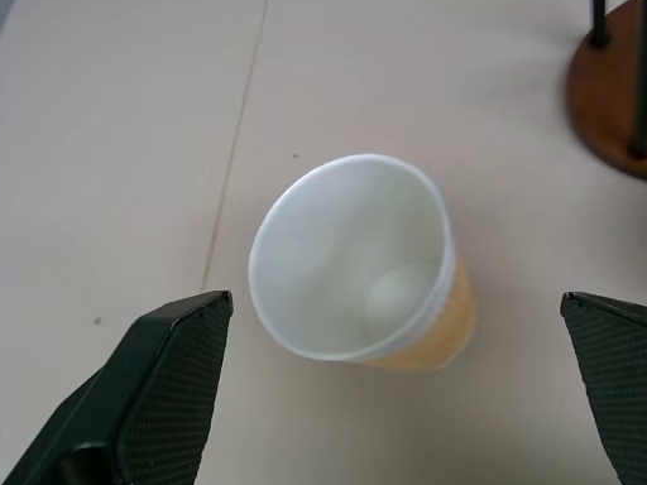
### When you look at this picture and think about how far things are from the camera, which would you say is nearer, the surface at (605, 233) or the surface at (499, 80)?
The surface at (605, 233)

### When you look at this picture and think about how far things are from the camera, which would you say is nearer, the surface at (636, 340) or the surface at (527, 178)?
The surface at (636, 340)

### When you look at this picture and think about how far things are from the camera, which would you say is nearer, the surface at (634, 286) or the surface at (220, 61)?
The surface at (634, 286)

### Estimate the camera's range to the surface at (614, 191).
8.5 inches

